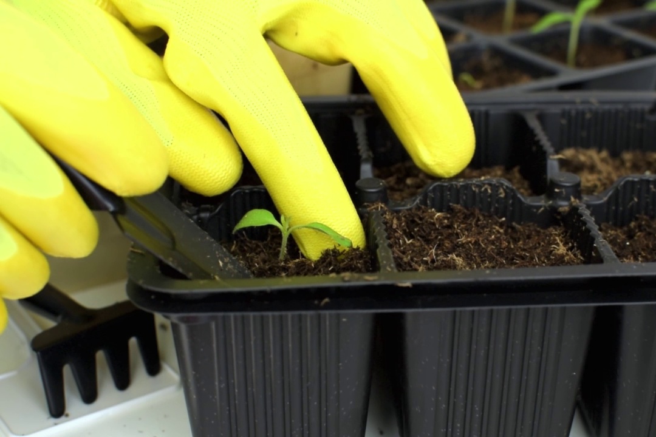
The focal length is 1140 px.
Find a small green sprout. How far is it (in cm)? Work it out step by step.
Pixel: (285, 228)
Edge pixels: (240, 220), (349, 240)
Size in the image = √((349 - 240)² + (240 - 220)²) = 111 px
Real size ≈ 3.0 cm
Distance from the camera = focal length × real size / size in the image = 1140 × 3.0 / 111 = 30.8 cm
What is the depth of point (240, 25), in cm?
30.2
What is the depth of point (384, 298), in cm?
28.5
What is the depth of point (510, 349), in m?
0.297
